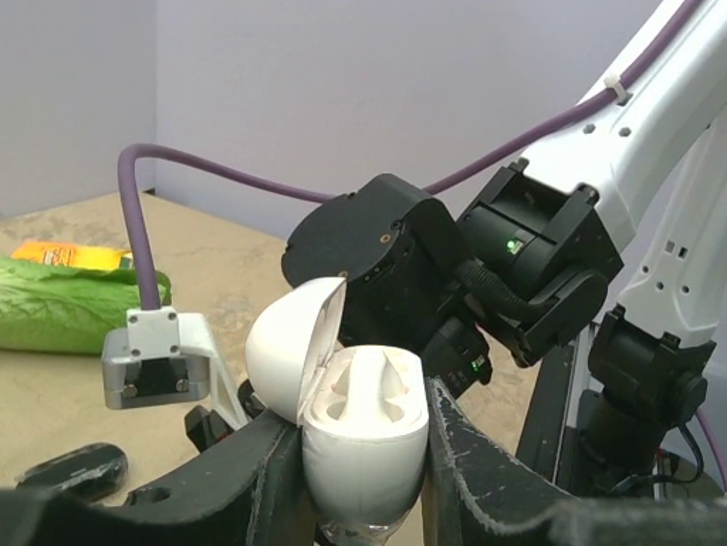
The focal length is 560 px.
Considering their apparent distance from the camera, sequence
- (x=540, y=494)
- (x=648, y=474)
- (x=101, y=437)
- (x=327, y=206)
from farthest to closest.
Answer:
(x=648, y=474)
(x=101, y=437)
(x=327, y=206)
(x=540, y=494)

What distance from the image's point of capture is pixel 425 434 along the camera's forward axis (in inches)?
3.96

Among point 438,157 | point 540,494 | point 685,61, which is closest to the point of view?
point 540,494

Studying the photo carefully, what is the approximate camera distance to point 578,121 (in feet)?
0.958

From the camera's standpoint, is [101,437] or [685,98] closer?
[685,98]

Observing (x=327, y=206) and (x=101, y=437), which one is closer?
(x=327, y=206)

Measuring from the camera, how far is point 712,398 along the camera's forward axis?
0.613 metres

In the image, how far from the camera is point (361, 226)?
8.96 inches

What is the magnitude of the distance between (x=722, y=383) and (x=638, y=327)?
340mm

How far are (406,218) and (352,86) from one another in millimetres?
613

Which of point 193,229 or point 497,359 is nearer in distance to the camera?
point 497,359

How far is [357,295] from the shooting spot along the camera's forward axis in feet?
0.707

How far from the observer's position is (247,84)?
85.6 cm

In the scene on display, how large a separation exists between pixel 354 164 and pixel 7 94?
438 millimetres

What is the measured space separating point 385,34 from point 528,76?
199 millimetres

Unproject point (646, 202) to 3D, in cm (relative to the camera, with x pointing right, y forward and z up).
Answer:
(15.0, 28.4, 3.7)

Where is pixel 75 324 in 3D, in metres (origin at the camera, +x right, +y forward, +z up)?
(-0.245, 0.487, -0.045)

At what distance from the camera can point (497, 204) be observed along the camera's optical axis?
0.958 feet

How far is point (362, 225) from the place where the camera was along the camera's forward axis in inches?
8.96

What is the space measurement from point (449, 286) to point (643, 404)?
10.49 inches

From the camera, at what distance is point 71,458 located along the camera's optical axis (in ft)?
1.232

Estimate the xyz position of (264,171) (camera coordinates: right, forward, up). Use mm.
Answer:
(-153, 888, 158)

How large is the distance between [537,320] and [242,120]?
2.373 feet
